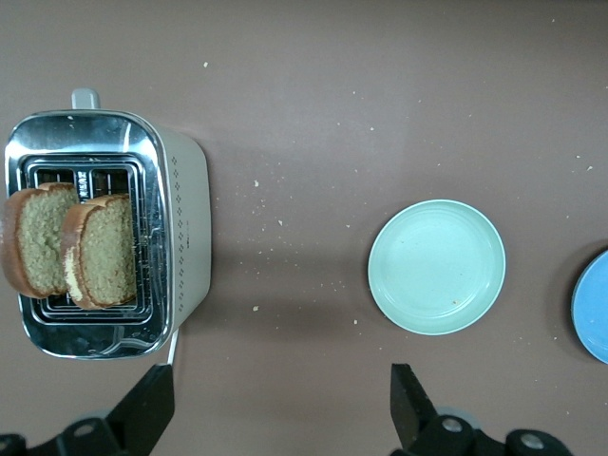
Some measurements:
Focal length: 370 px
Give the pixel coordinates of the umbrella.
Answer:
no umbrella in this image
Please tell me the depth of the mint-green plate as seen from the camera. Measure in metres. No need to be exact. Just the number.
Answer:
0.54
